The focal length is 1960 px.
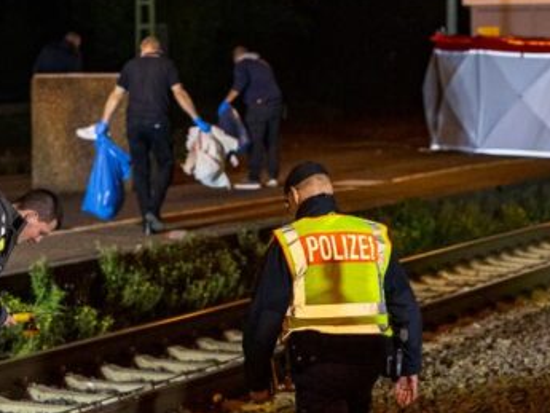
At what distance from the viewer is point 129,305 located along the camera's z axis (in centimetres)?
1613

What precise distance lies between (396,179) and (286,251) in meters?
20.0

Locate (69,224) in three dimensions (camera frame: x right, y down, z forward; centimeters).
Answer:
(-216, 19, 2070)

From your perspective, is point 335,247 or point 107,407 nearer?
point 335,247

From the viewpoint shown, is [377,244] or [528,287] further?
[528,287]

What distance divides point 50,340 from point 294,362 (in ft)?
24.2

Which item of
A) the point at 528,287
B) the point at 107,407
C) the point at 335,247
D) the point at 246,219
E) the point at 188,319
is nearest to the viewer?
the point at 335,247

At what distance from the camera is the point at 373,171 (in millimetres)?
28862

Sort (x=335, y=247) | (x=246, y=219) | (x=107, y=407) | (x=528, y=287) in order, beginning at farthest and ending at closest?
(x=246, y=219) > (x=528, y=287) > (x=107, y=407) > (x=335, y=247)

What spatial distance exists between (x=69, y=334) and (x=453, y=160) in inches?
644

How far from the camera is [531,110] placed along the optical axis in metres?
30.9

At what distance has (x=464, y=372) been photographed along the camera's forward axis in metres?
13.2

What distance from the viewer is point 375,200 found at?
2324cm

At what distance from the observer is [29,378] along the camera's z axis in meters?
12.4

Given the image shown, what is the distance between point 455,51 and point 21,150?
7.73m

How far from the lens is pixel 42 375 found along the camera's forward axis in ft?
41.0

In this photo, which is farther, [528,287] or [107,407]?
[528,287]

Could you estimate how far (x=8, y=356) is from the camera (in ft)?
44.6

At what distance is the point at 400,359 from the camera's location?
740 cm

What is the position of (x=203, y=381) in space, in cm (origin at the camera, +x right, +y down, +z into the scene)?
(-44, 109, 1215)

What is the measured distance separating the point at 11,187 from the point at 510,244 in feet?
27.2

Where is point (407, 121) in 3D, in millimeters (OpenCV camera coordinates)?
(3039, -1940, 45114)

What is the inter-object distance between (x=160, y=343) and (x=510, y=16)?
2820 centimetres
